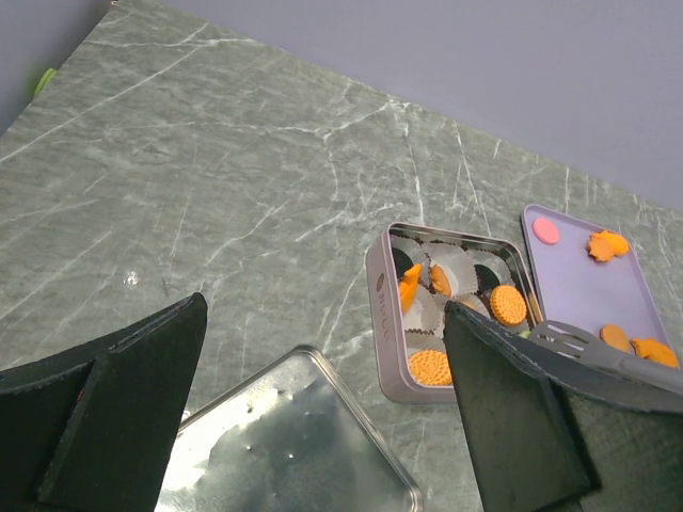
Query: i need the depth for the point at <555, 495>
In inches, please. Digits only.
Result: 3
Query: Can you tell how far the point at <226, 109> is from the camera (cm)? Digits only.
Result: 54
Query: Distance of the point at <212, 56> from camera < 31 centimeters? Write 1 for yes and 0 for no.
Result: 0
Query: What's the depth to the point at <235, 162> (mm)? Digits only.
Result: 496
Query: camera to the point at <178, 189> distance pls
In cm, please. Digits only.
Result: 45
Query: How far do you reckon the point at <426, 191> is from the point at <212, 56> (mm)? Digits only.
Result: 353
